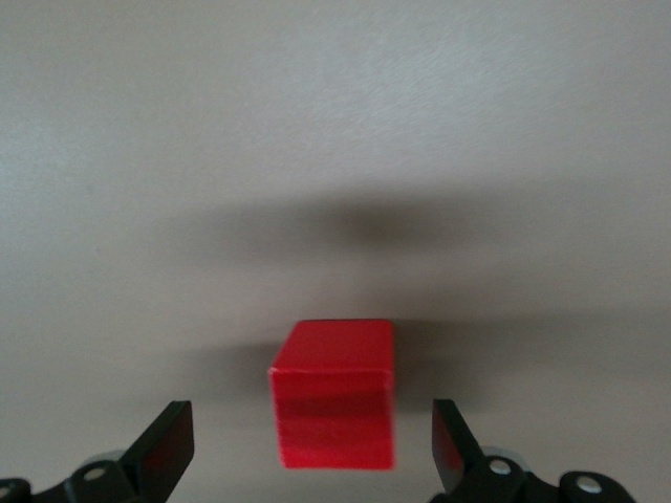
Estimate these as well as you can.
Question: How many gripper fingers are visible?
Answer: Two gripper fingers are visible.

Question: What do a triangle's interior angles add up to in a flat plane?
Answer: They add up to 180 degrees.

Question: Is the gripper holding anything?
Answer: No, the gripper is open and isn't holding anything.

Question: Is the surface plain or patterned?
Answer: Plain, with soft shadows

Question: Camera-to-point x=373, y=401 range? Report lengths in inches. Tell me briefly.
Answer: Depth: 6.3 inches.

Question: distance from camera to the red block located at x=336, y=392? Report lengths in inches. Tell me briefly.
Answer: About 6.3 inches.

